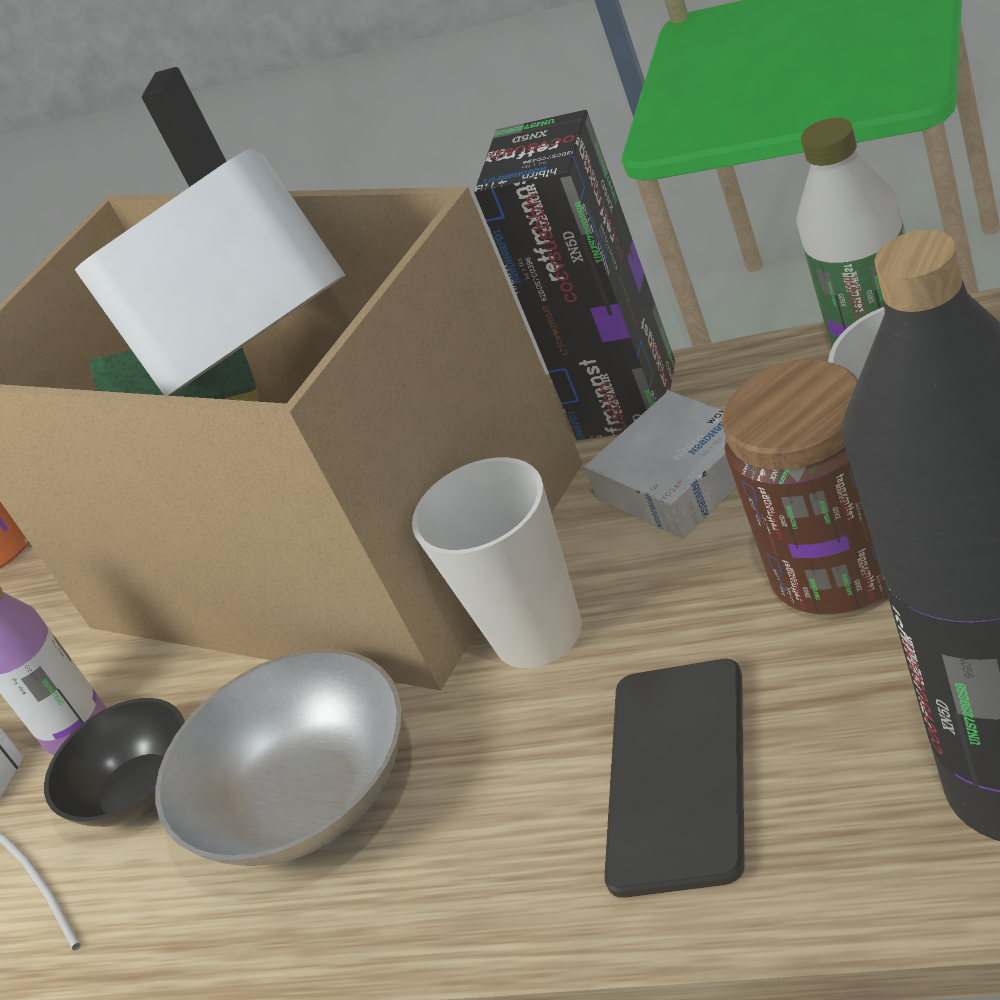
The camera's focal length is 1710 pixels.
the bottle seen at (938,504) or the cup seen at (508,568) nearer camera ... the bottle
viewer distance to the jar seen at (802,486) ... 883 millimetres
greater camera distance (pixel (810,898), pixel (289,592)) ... pixel (289,592)
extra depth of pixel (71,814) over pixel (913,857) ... 196 millimetres
